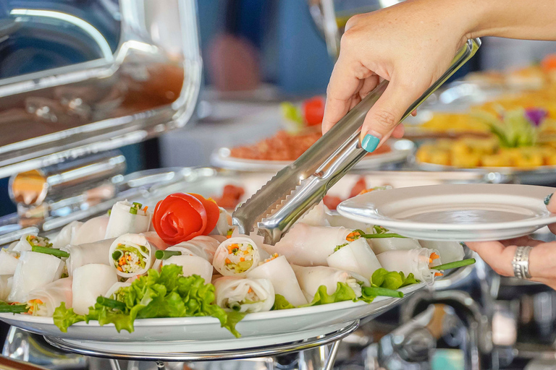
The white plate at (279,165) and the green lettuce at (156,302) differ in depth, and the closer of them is the green lettuce.
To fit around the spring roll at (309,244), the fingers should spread 3.3 centimetres.
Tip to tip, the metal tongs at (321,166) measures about 22.9 centimetres.
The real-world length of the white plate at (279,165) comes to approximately 30.6 centimetres.
